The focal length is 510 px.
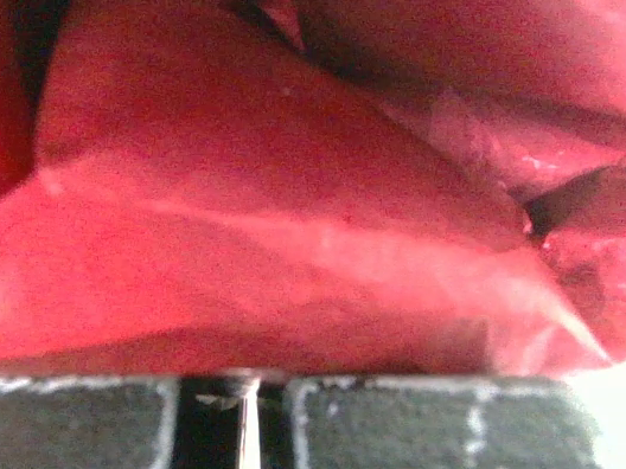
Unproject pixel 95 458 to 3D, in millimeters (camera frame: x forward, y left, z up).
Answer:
(30, 13, -14)

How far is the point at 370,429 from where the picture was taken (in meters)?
0.03

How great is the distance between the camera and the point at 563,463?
3.3cm

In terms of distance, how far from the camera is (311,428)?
0.03 meters

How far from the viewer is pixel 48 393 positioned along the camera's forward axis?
32mm

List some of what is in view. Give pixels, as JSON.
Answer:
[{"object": "creased red paper", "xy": [253, 230]}]

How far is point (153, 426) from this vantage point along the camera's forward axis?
0.105ft

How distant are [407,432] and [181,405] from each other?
17mm

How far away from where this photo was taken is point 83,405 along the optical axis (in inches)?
1.25

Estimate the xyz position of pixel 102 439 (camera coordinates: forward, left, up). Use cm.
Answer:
(3.1, 1.3, -1.3)

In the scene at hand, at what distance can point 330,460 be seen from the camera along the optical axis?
0.103ft

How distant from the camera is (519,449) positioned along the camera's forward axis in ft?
0.11
